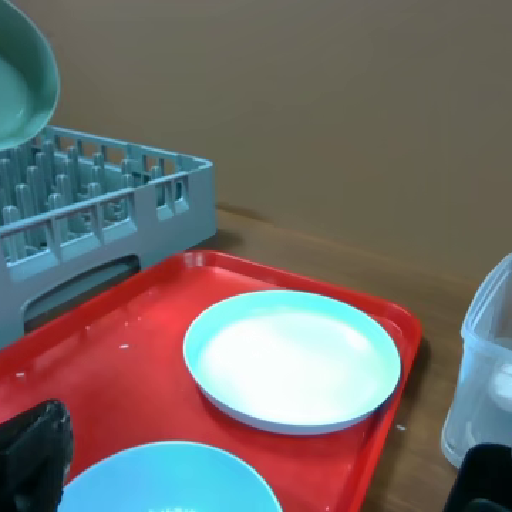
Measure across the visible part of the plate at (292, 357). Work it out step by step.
Actual span ≈ 18.0 cm
Edge pixels: (185, 345), (397, 380)
Span in the image = √((397 - 185)² + (380 - 345)²) = 215 px
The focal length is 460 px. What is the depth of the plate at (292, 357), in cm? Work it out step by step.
Depth = focal length × actual span / span in the image = 460 × 18.0 / 215 = 38.5 cm
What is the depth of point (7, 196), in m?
0.664
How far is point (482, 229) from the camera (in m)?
0.575
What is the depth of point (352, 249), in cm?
65.7
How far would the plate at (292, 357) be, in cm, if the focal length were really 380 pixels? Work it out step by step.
Depth = focal length × actual span / span in the image = 380 × 18.0 / 215 = 31.8 cm
